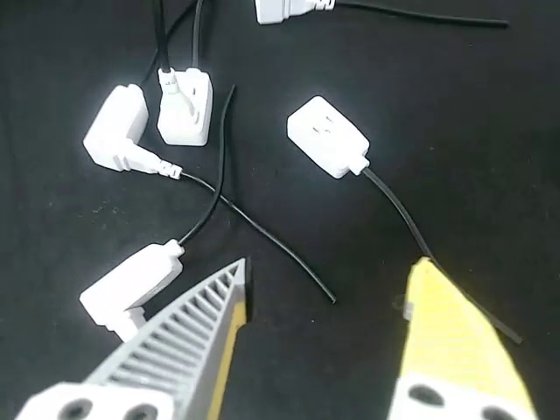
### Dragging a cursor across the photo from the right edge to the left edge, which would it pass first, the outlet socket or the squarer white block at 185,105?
the outlet socket

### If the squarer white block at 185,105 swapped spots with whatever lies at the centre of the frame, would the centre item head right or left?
left

